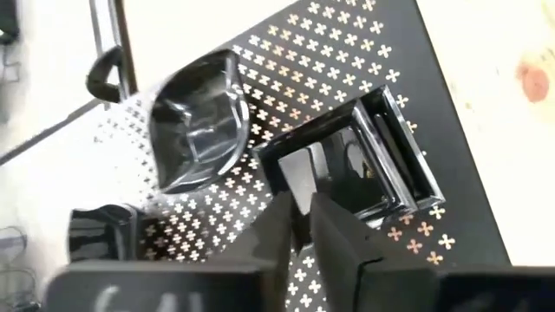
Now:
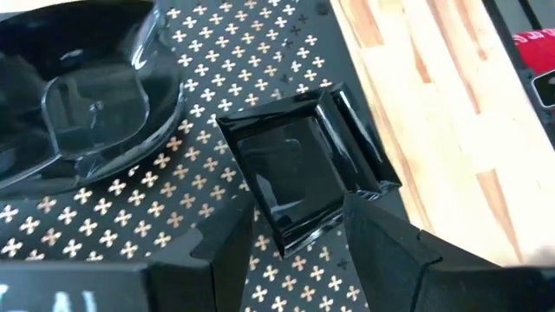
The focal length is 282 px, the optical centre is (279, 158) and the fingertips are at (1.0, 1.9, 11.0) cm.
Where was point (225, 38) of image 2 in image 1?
[293, 51]
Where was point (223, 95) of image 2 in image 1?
[293, 105]
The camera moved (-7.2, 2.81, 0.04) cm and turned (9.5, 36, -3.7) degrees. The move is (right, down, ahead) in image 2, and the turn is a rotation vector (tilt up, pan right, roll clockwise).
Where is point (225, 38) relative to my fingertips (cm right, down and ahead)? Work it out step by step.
Same point in image 1: (293, 51)
Lens distortion: small
Corrected for the turn = (293, 51) rotated by (-9.5, -36, 3.7) degrees = (106, 84)
Parallax in x = 106 - 225 = -119 px
Pixels from centre = 106 - 279 = -173 px
Depth = (focal length * move right - pixels from centre * move ahead) / parallax = (282 * (-7.2) - (-173) * 0.04) / (-119) = (-2030.4 - (-6.92)) / (-119) = -2023.48 / (-119) = 17.0 cm
Right of the camera = (x - centre x) * depth / focal length = (225 - 279) * 17.0 / 282 = -3.3 cm
Down from the camera = (y - centre y) * depth / focal length = (38 - 158) * 17.0 / 282 = -7.2 cm
From the fingertips = (right, down, depth) - fingertips = (-3.3, -7.2, 17.0) - (1.0, 1.9, 11.0) = (-4.3, -9.1, 6.0) cm
Between the fingers? no
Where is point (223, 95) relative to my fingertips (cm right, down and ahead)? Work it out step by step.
Same point in image 1: (293, 105)
Lens distortion: small
Corrected for the turn = (293, 105) rotated by (-9.5, -36, 3.7) degrees = (99, 143)
Parallax in x = 99 - 223 = -124 px
Pixels from centre = 99 - 279 = -180 px
Depth = (focal length * move right - pixels from centre * move ahead) / parallax = (282 * (-7.2) - (-180) * 0.04) / (-124) = (-2030.4 - (-7.2)) / (-124) = -2023.2 / (-124) = 16.3 cm
Right of the camera = (x - centre x) * depth / focal length = (223 - 279) * 16.3 / 282 = -3.2 cm
Down from the camera = (y - centre y) * depth / focal length = (95 - 158) * 16.3 / 282 = -3.6 cm
From the fingertips = (right, down, depth) - fingertips = (-3.2, -3.6, 16.3) - (1.0, 1.9, 11.0) = (-4.2, -5.5, 5.3) cm
Between the fingers? no
